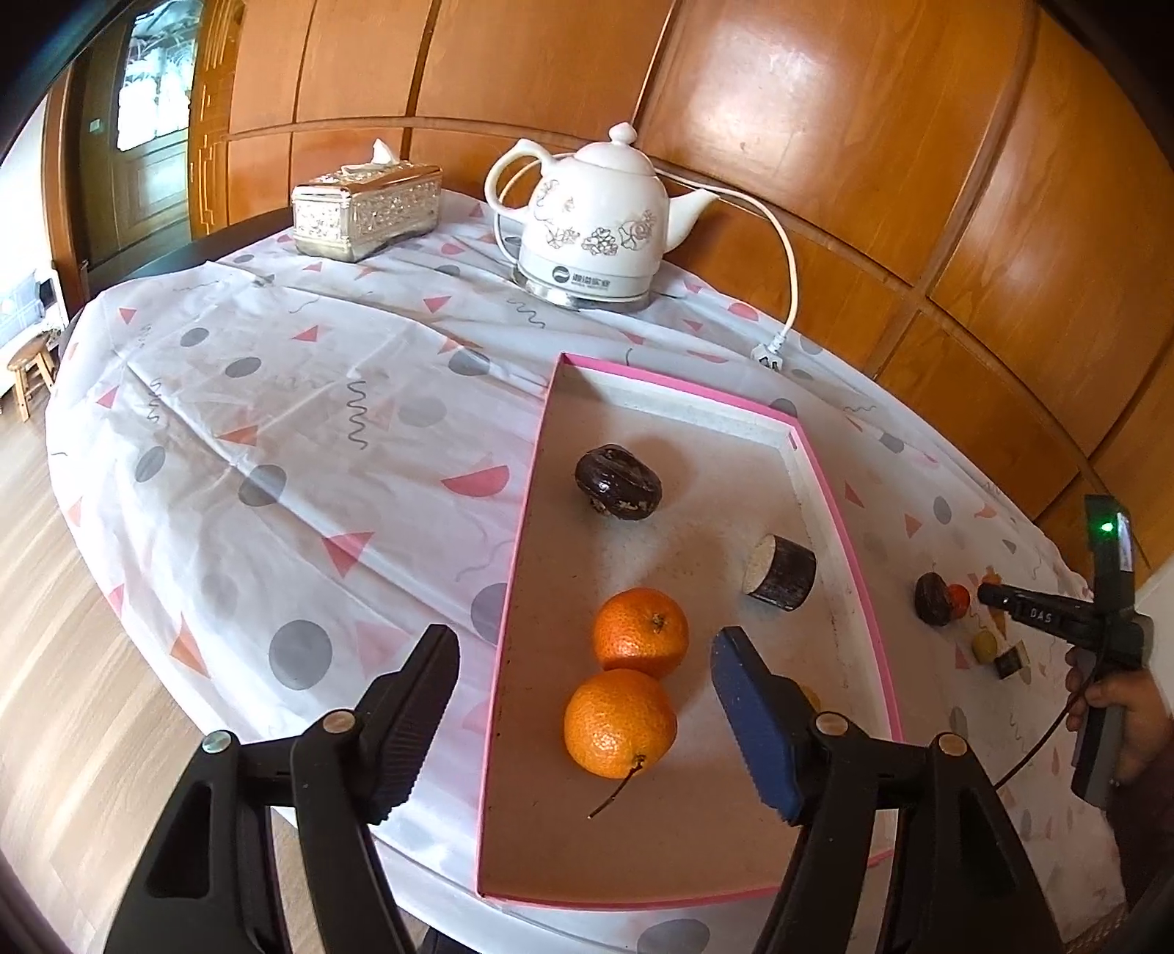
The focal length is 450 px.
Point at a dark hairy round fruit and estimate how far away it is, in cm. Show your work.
Position in the image: (621, 488)
Endpoints: (583, 456), (651, 512)
Apparent span = sqrt((651 - 583)**2 + (512 - 456)**2) = 88 px
Actual span ~ 4.5 cm
Distance = focal length * actual span / apparent span = 450 * 4.5 / 88 = 23.0 cm
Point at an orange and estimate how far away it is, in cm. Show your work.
Position in the image: (642, 630)
Endpoints: (593, 623), (687, 638)
Apparent span = sqrt((687 - 593)**2 + (638 - 623)**2) = 95 px
Actual span ~ 3.7 cm
Distance = focal length * actual span / apparent span = 450 * 3.7 / 95 = 17.5 cm
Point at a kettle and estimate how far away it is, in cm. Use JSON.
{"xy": [601, 220], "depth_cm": 34.9}
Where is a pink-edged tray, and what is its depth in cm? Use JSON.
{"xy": [687, 836], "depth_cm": 14.2}
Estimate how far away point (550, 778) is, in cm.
14.9
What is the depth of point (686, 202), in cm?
36.8
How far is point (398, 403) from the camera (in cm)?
26.7
